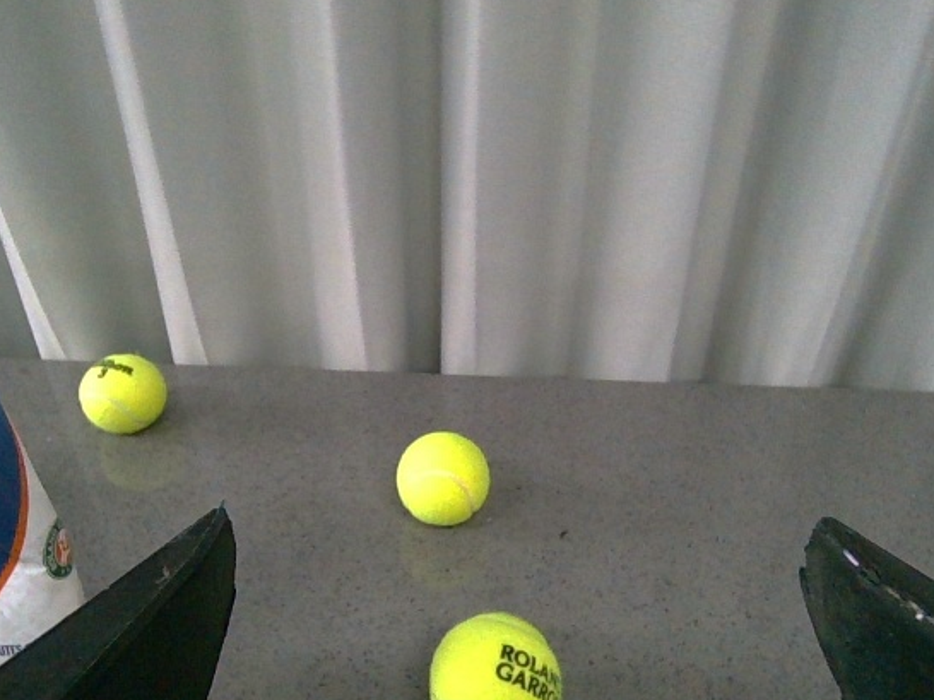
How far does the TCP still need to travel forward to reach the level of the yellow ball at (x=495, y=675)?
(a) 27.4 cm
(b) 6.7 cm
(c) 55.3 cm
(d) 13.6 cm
(d) 13.6 cm
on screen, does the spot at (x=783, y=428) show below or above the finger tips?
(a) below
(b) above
(b) above
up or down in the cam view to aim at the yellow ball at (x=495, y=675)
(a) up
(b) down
(b) down
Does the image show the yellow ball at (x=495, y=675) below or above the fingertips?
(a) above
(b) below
(b) below
